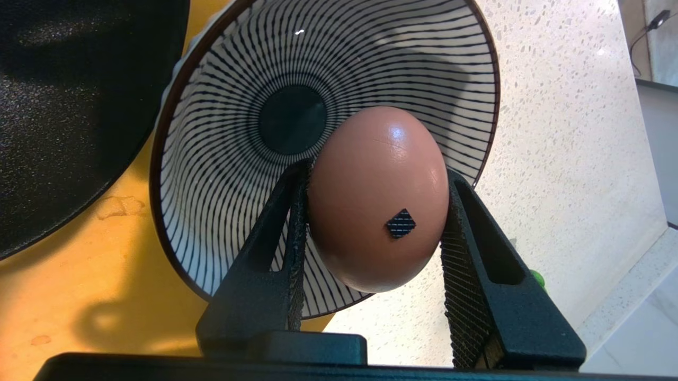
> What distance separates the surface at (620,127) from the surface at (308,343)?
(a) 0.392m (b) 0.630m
(a) 0.392m
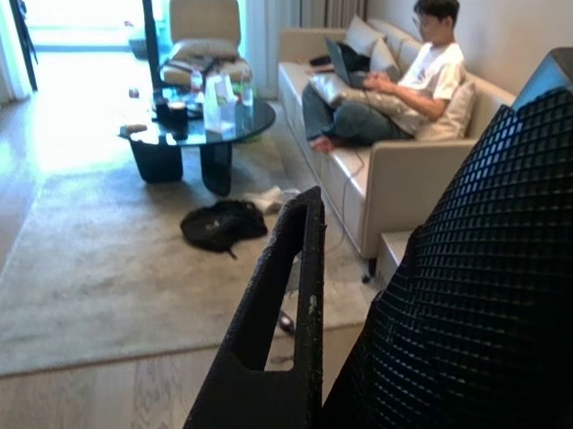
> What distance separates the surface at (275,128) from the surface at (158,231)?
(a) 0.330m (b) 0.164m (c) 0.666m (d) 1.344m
(d) 1.344m
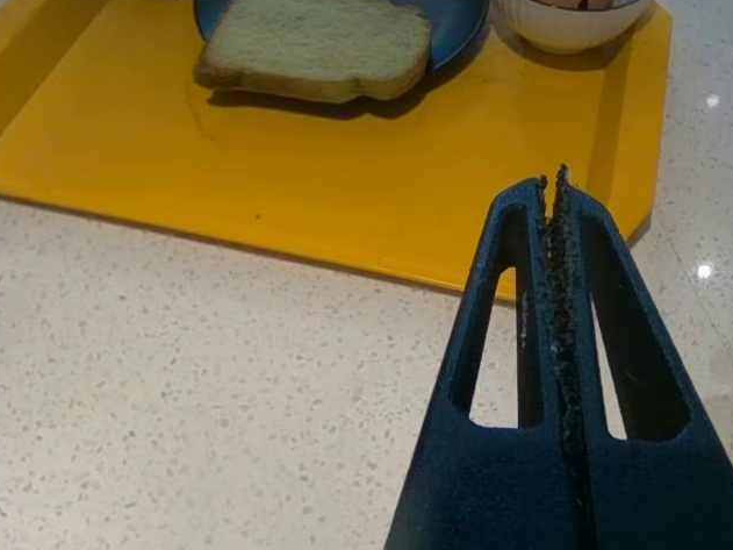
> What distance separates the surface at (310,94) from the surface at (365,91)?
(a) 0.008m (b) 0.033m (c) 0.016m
(b) 0.033m
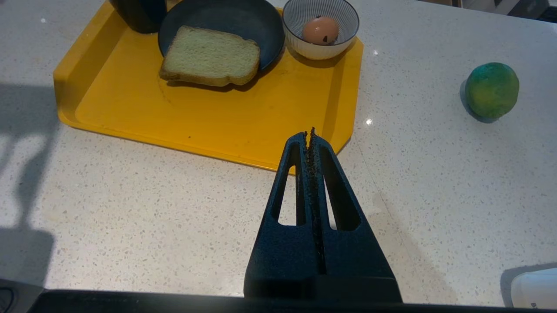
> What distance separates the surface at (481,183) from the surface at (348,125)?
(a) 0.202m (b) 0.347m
(a) 0.202m
